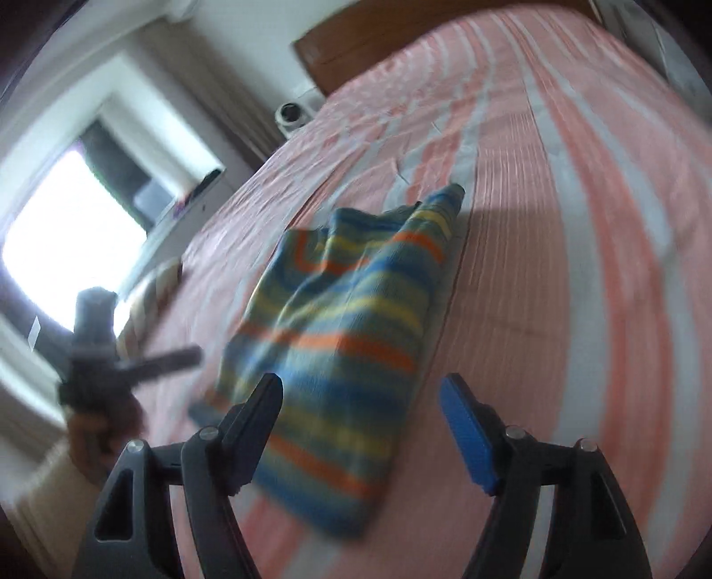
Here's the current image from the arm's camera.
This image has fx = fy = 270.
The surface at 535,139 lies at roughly 24.1 centimeters from the camera.
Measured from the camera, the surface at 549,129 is 23.7 centimeters away.
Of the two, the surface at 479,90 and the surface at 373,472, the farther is the surface at 479,90.
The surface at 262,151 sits 184.0 centimeters from the camera.
